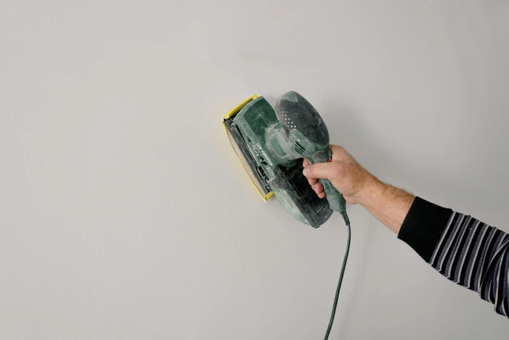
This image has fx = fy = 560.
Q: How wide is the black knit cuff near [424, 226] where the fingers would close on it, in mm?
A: About 92 mm across.
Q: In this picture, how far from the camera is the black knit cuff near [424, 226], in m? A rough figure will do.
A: Depth: 0.99 m.
